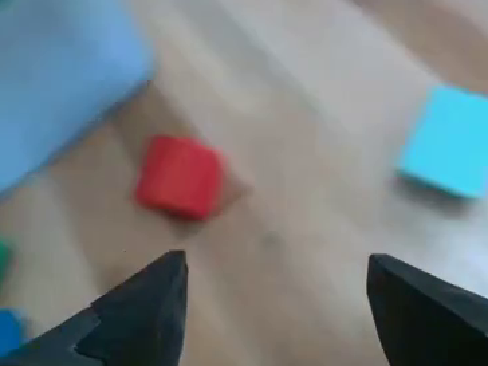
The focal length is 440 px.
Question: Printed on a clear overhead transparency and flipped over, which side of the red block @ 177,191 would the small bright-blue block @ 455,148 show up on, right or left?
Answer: left

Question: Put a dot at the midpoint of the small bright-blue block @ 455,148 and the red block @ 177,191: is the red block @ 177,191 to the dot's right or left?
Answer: left

